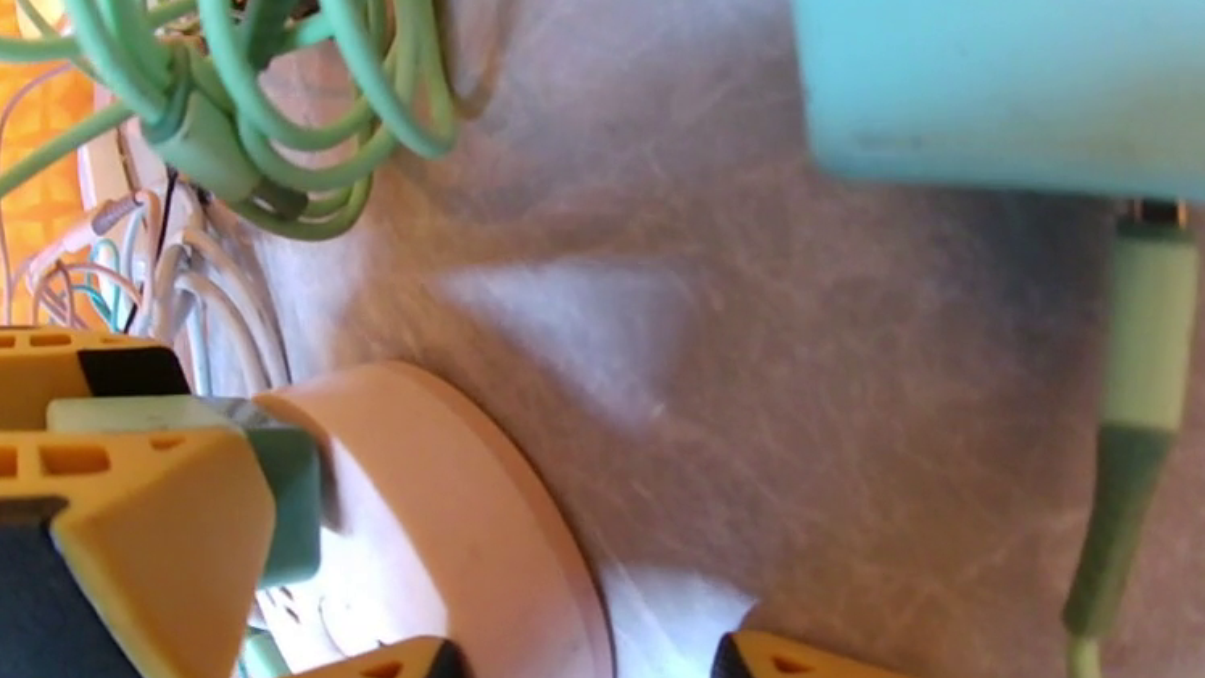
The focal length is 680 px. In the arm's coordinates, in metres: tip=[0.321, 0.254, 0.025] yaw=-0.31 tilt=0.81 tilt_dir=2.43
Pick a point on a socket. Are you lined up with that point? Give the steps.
Socket: at (472, 533)
Spot straight below the gripper: (653, 598)
Gap right in the image ≈ -0.019 m
Gap up in the image ≈ 0.013 m
Image right, in the arm's axes = (cos(yaw), sin(yaw)) = (cos(-0.31), sin(-0.31)) = (0.952, -0.305)
Image up, in the arm's axes = (-sin(yaw), cos(yaw)) = (0.305, 0.952)
Move = gap right × image right + gap up × image up = -0.019 × (0.952, -0.305) + 0.013 × (0.305, 0.952) = (-0.014, 0.018) m
New position = tip + move = (0.321, 0.254) + (-0.014, 0.018) = (0.307, 0.272) m
Length of the move = √((-0.014)² + 0.018²) = 0.023 m
Lined up (within 0.02 m)? 0.023 ≥ 0.02, so no
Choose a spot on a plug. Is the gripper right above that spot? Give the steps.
Plug: at (282, 483)
Spot straight below the gripper: (653, 598)
Gap right in the image ≈ -0.038 m
Gap up in the image ≈ 0.020 m
Image right, in the arm's axes = (cos(yaw), sin(yaw)) = (cos(-0.31), sin(-0.31)) = (0.952, -0.305)
Image up, in the arm's axes = (-sin(yaw), cos(yaw)) = (0.305, 0.952)
Move = gap right × image right + gap up × image up = -0.038 × (0.952, -0.305) + 0.020 × (0.305, 0.952) = (-0.030, 0.031) m
New position = tip + move = (0.321, 0.254) + (-0.030, 0.031) = (0.291, 0.285) m
Length of the move = √((-0.030)² + 0.031²) = 0.043 m
Lined up (within 0.02 m)? 0.043 ≥ 0.02, so no
